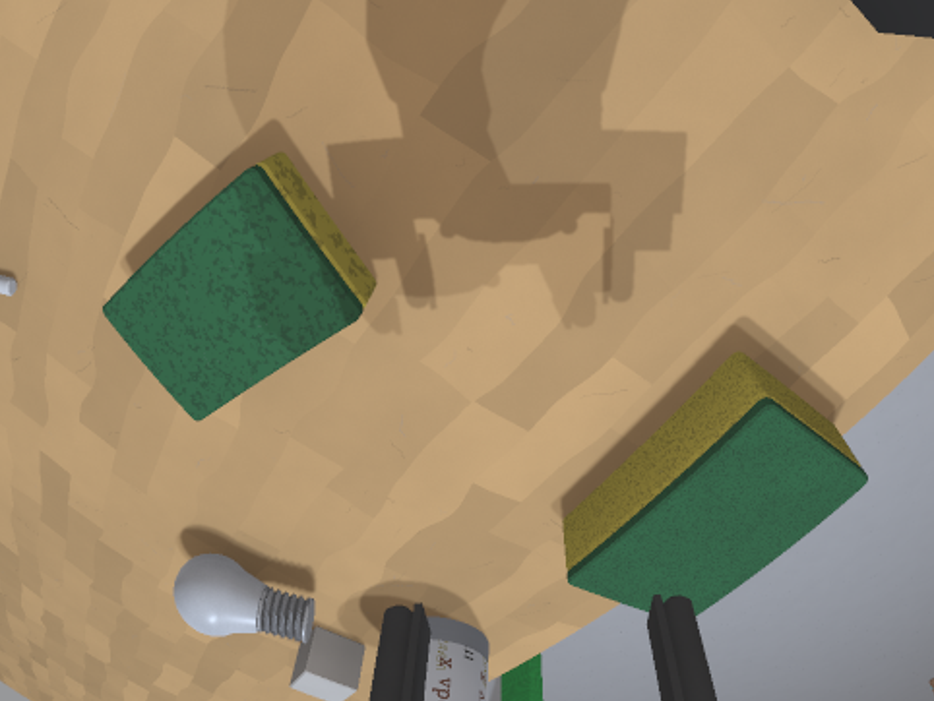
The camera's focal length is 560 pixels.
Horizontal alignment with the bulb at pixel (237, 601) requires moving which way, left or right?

From the hand's current position, the bulb at pixel (237, 601) is to the left.

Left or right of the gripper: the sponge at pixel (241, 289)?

With the gripper as reference, the sponge at pixel (241, 289) sits to the left.

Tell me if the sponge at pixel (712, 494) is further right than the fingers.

yes

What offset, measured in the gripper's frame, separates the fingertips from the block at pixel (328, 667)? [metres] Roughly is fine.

The gripper-frame move from the fingertips to the block at pixel (328, 667) is 0.12 m left, 0.18 m down and 0.08 m forward.

